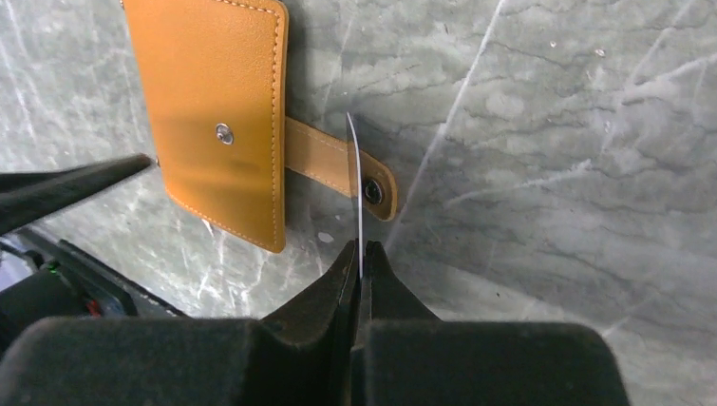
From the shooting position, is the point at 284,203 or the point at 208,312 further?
the point at 208,312

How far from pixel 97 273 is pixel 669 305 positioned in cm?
44.0

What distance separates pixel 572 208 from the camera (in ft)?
0.365

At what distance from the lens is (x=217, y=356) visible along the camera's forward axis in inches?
1.26

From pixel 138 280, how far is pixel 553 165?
1.138 feet

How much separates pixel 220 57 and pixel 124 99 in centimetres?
10.5

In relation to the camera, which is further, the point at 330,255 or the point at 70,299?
the point at 70,299

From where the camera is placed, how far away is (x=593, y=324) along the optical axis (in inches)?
4.92

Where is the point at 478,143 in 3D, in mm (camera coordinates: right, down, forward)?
(35, -17, 118)

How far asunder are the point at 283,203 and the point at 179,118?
0.056m

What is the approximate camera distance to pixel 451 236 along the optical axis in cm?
14.0

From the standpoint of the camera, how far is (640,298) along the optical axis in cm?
11.2

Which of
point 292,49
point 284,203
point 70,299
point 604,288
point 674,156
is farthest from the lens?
point 70,299

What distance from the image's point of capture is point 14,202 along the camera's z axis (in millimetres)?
113

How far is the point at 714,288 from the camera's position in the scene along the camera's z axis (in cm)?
10.0

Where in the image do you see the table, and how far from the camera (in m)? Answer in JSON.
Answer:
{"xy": [589, 113], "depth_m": 0.097}

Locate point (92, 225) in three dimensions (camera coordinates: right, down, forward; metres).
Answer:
(-0.219, 0.019, 0.350)

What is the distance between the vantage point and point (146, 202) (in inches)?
10.49
